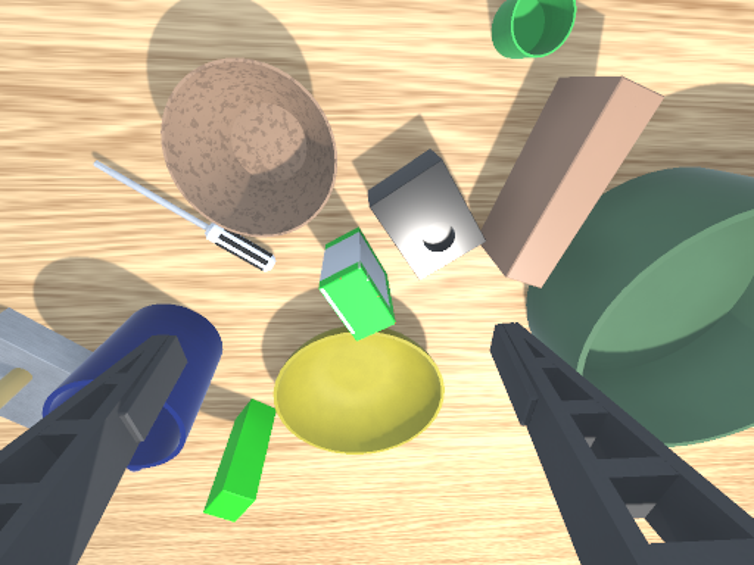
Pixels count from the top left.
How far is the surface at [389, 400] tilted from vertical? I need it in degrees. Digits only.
55
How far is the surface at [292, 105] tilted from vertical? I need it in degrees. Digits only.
27
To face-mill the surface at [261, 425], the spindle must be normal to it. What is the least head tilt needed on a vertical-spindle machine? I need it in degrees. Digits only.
90
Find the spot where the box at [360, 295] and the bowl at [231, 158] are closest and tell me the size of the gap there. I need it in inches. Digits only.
1.4
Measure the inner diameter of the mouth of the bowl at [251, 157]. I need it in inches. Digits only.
3.7
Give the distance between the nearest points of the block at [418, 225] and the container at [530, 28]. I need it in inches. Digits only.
2.7
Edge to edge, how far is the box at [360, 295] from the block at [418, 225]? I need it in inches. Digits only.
0.8
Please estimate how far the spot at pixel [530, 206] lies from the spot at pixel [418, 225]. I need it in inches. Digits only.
2.8
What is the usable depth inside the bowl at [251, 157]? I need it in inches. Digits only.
2.0
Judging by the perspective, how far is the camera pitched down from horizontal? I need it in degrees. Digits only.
61
